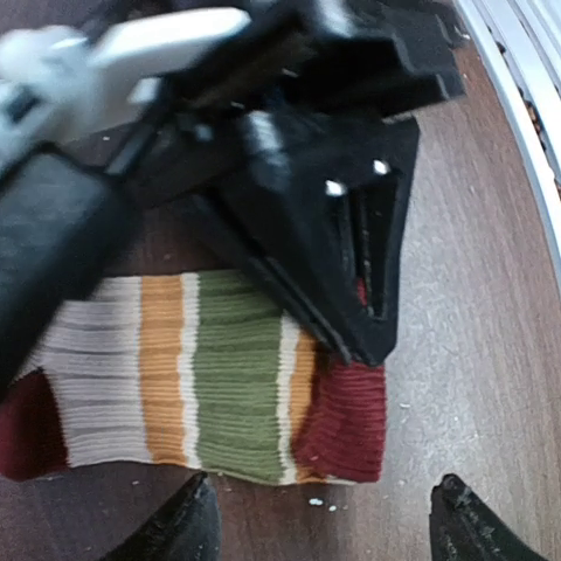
(1) How far do I shift left or right to line up with the sock at (182,371) in inches? Round it. Use signs: + is right.
Solution: -2
